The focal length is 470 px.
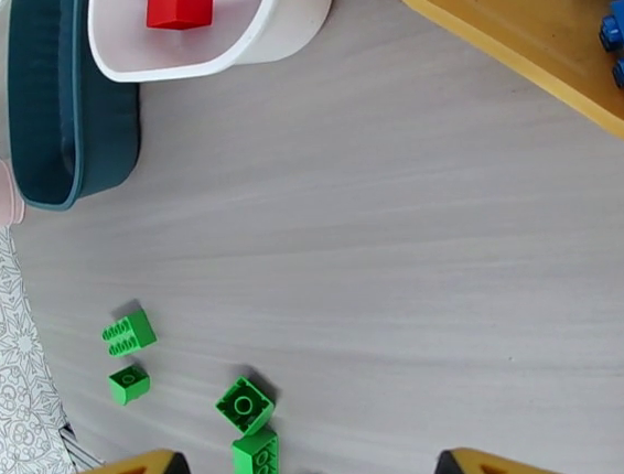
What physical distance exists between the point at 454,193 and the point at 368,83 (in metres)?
0.071

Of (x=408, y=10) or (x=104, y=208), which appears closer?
(x=408, y=10)

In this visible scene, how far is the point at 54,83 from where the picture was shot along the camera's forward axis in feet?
1.284

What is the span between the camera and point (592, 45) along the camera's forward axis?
157mm

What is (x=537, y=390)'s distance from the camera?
0.690 ft

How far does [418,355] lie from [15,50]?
437 mm

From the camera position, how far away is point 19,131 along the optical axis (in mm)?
369

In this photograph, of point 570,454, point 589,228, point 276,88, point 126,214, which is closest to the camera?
point 589,228

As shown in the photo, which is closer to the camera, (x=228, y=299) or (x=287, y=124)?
(x=287, y=124)

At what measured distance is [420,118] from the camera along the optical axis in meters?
0.218

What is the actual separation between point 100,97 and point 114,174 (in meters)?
0.063

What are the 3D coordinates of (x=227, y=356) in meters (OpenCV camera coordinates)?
(-0.064, 0.089, 0.340)

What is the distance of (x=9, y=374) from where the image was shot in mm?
629

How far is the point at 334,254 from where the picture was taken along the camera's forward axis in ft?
0.868

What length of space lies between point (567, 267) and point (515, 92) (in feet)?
0.275

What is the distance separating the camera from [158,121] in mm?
328

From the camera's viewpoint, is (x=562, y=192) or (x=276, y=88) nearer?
(x=562, y=192)

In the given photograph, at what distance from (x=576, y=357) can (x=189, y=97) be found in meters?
0.286

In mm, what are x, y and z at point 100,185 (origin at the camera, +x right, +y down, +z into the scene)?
(-161, -39, 327)

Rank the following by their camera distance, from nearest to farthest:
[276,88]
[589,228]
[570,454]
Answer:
[589,228]
[570,454]
[276,88]

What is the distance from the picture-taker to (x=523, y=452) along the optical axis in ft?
0.723

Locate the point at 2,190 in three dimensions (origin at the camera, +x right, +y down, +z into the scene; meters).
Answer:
(-0.400, -0.062, 0.496)

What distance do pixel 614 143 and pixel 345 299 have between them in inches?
6.65
